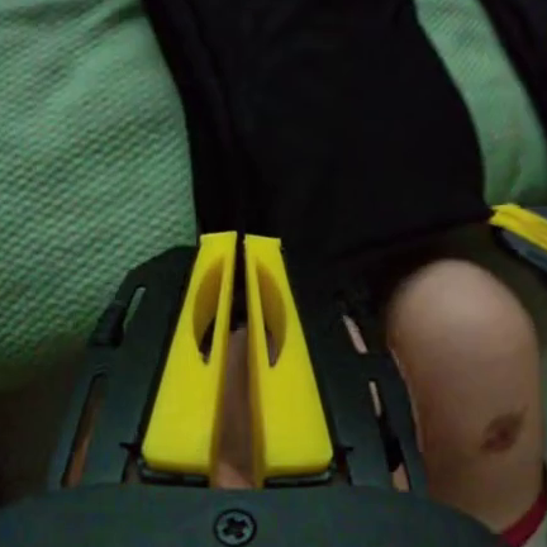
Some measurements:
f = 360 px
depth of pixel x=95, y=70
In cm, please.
32.4 cm

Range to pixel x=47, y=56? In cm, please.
30.5 cm

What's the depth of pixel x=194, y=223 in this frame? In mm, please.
361 mm

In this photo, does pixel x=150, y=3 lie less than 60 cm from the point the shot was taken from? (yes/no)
yes

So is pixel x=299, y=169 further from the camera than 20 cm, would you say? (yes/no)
yes

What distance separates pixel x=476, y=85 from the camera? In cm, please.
48.1 cm

